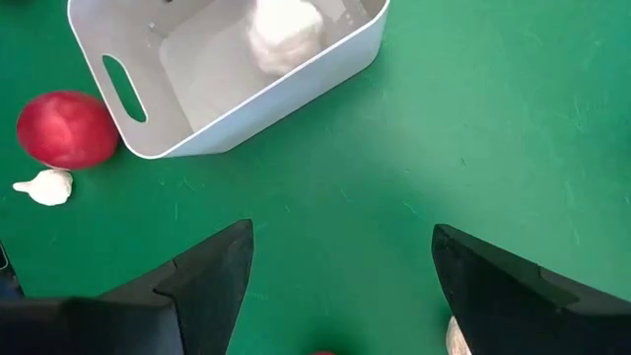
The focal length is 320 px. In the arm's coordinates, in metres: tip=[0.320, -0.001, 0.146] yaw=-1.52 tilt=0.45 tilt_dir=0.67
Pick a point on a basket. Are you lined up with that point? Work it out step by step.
Basket: at (281, 99)
Where the gripper would land: (381, 205)
Offset right in the image ≈ -0.062 m
Offset up in the image ≈ 0.073 m
Image right, in the arm's axes = (cos(yaw), sin(yaw)) = (cos(-1.52), sin(-1.52)) = (0.051, -0.999)
Image up, in the arm's axes = (-sin(yaw), cos(yaw)) = (0.999, 0.051)
Move = offset right · image right + offset up · image up = -0.062 · (0.051, -0.999) + 0.073 · (0.999, 0.051) = (0.070, 0.066) m
New position = tip + move = (0.320, -0.001) + (0.070, 0.066) = (0.390, 0.065) m
Distance to move = √(0.070² + 0.066²) = 0.096 m
Lined up (within 0.02 m)? 0.096 ≥ 0.02, so no
